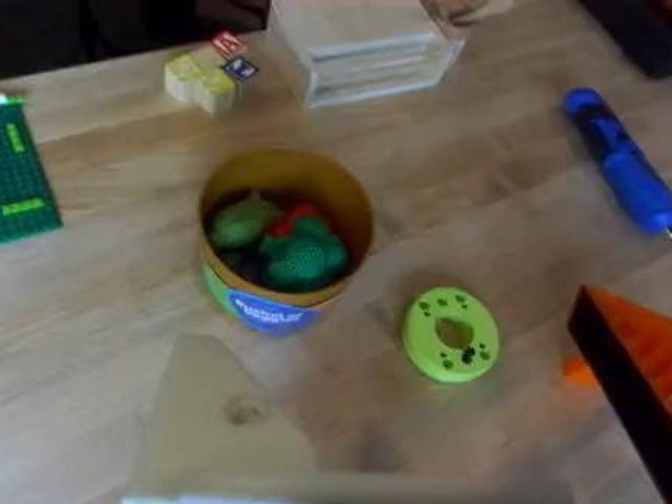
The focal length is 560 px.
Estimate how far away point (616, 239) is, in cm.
62.8
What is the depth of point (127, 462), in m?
0.41
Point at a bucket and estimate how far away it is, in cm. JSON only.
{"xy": [295, 176], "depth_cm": 47.8}
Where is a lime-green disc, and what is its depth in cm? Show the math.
Pixel: (458, 359)
Opposite edges: (415, 301), (486, 372)
Apparent span = sqrt((486 - 415)**2 + (372 - 301)**2) = 100 px
Physical span ~ 8.8 cm
Distance = focal length * physical span / apparent span = 560 * 8.8 / 100 = 49.3 cm
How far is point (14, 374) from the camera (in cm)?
42.2
